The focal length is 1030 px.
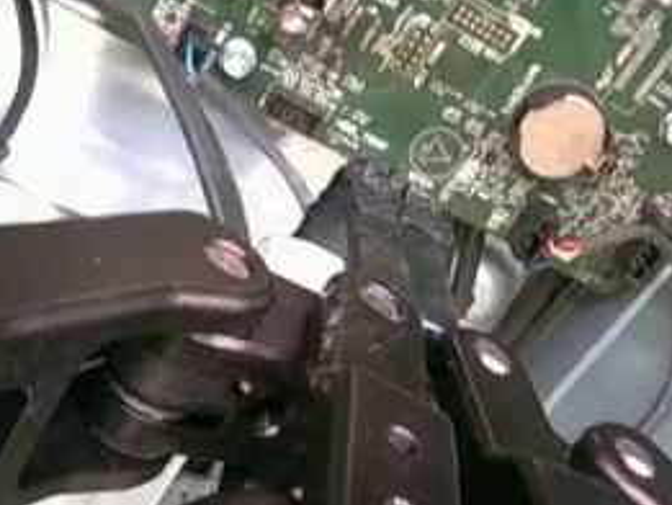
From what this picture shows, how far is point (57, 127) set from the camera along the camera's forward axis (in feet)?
0.808

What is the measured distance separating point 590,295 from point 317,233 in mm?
129

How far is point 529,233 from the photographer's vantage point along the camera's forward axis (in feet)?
0.787

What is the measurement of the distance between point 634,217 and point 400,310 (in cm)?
13.9

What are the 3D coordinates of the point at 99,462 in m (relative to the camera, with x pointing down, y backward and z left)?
(0.022, -0.104, 0.024)

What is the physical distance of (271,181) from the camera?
25.6cm

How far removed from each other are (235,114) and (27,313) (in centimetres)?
15.8

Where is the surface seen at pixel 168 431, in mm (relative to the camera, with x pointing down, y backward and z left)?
(19, -107, 18)

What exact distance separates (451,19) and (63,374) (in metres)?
0.150

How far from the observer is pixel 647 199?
0.246 metres

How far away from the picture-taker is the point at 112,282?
9.9 cm

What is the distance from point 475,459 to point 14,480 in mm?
47

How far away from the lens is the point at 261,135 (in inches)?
9.73

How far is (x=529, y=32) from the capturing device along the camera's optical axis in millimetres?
225

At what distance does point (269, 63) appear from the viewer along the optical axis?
0.743 feet

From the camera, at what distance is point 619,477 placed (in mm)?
114

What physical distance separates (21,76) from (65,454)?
14.6cm

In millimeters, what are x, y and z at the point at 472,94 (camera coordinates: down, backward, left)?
(-35, -231, -30)
